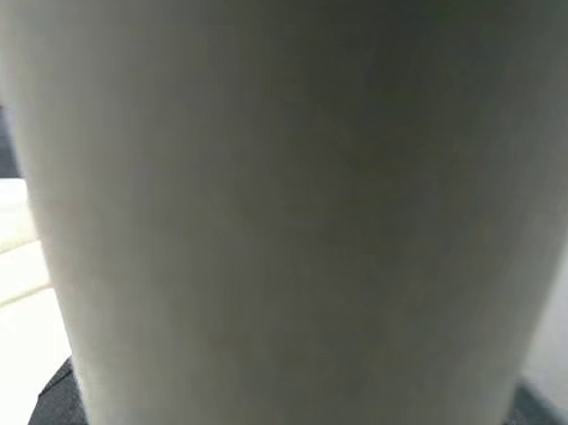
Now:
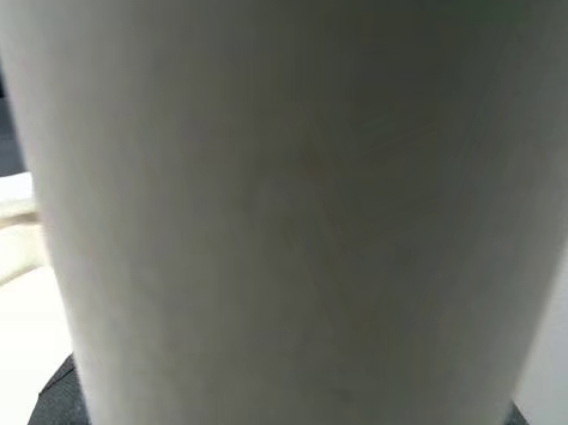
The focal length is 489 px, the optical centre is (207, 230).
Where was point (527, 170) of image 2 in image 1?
out of view
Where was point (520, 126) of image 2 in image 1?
out of view
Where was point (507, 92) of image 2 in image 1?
out of view
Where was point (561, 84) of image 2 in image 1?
out of view
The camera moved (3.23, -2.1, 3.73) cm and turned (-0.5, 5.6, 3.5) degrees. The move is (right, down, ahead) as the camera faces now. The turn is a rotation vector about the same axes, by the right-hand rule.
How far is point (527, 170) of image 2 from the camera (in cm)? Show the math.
Match in image 1: out of view, so can't triangulate
Depth ≈ 4.4 cm
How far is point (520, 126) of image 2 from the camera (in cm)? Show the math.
Match in image 1: out of view, so can't triangulate
Depth ≈ 4.2 cm
